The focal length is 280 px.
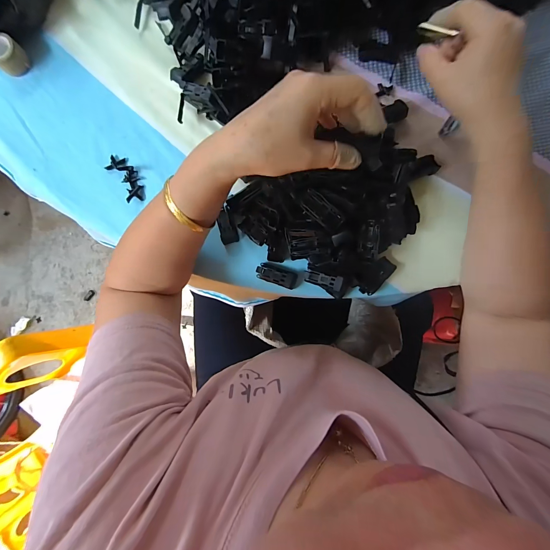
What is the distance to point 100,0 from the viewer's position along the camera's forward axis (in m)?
0.371

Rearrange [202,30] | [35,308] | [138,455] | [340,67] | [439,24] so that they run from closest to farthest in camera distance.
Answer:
[138,455], [439,24], [202,30], [340,67], [35,308]

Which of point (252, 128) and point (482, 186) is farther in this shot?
point (482, 186)

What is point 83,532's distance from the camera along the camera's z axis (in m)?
0.146

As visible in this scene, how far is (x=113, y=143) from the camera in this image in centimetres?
35.6

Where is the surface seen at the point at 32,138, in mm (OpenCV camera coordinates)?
(-312, -176, 362)

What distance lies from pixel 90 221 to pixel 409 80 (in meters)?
0.438

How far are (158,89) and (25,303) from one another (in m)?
1.342

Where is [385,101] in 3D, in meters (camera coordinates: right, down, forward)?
(0.136, -0.213, 0.347)

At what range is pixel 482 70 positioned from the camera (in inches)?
9.52

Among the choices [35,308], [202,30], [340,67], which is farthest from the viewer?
[35,308]

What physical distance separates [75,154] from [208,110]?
7.14 inches

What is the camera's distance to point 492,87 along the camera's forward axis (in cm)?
24.3

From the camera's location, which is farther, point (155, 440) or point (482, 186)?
point (482, 186)

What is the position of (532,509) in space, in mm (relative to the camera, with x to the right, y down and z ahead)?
(162, 147, 177)

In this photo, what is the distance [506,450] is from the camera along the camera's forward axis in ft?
0.671

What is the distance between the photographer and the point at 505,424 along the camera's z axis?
232 millimetres

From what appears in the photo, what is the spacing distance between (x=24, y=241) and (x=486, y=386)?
1717 millimetres

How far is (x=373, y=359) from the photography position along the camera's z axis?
0.528m

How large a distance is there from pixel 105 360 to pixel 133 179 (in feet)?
0.744

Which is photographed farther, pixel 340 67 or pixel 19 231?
pixel 19 231

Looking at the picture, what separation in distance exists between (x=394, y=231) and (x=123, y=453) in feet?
1.000

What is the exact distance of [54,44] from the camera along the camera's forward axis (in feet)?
1.212
